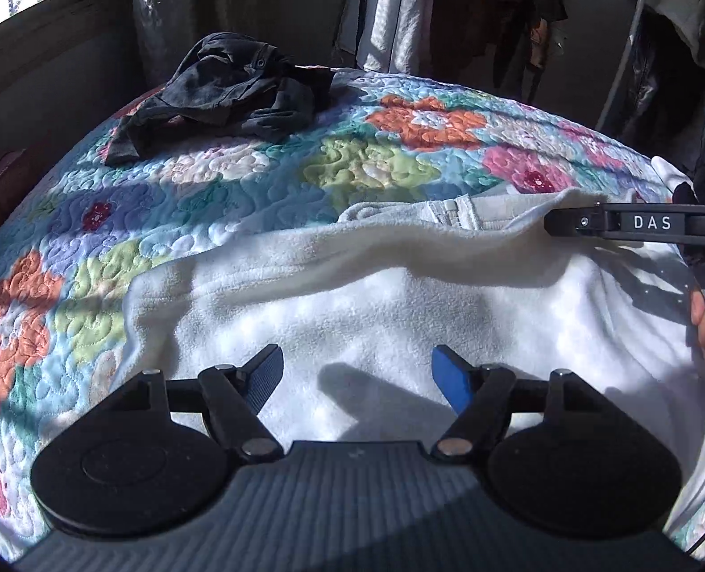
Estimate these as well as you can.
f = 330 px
What's the distance to the crumpled dark garment from the camera position in cm? Write "NOT_FOUND" for anything that's not in the picture. 35.6
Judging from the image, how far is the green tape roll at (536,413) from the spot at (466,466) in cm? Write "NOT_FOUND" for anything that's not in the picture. NOT_FOUND
Give an estimate of the distance between the spot at (519,317) and the spot at (442,222). Measure in cm. 7.6
which one is more distant the plush cream zippered fleece at (396,318) or the spot at (590,425)
Write "NOT_FOUND" for anything that's not in the picture. plush cream zippered fleece at (396,318)
